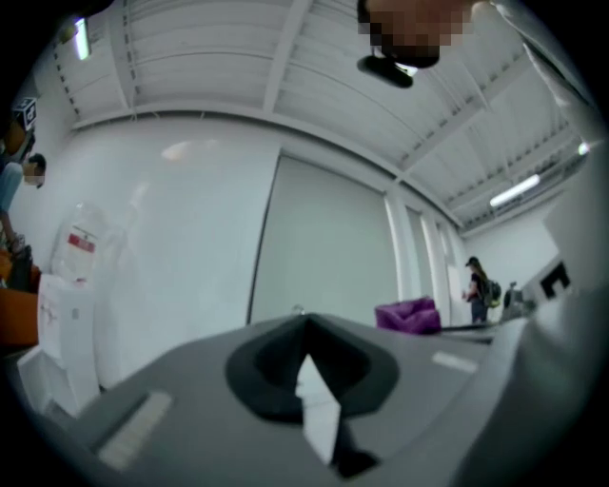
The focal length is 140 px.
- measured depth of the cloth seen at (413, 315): 0.12 meters
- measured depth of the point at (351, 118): 1.26 meters
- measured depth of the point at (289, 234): 1.19 meters
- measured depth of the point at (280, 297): 1.01 meters
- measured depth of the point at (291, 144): 1.37 meters
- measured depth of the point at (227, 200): 0.92 meters
